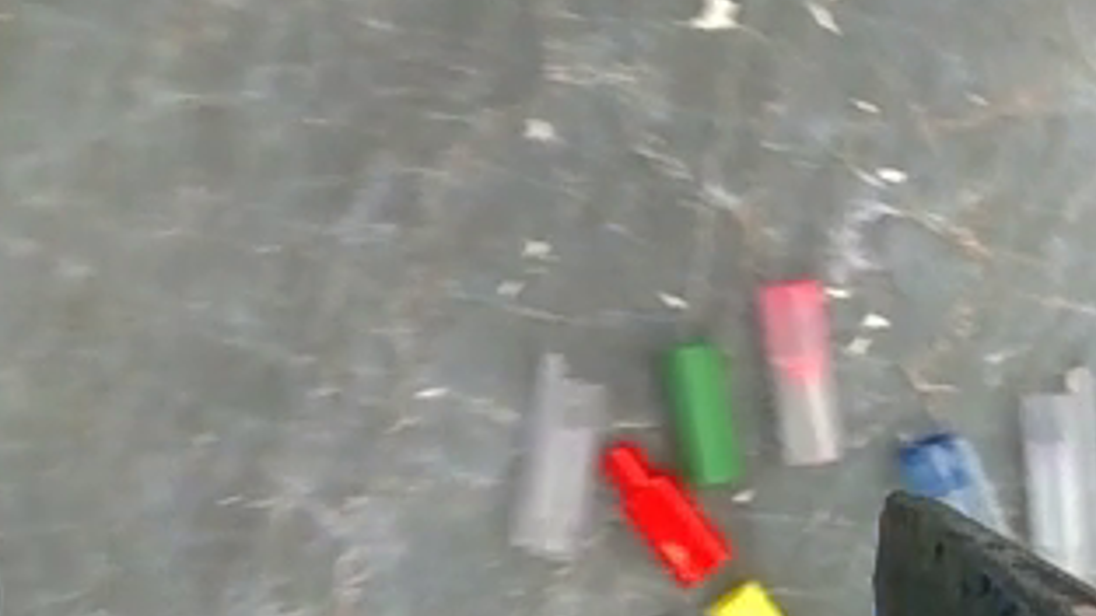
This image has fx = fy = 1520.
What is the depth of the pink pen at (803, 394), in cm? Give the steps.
Actual span ≈ 4.0 cm
Edge pixels: (789, 281), (813, 465)
Span in pixels = sqrt((813 - 789)^2 + (465 - 281)^2) = 186 px
Depth = focal length * actual span / span in pixels = 1520 * 4.0 / 186 = 32.7 cm
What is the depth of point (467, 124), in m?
0.340
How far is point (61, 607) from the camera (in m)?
0.366
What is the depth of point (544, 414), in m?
0.337
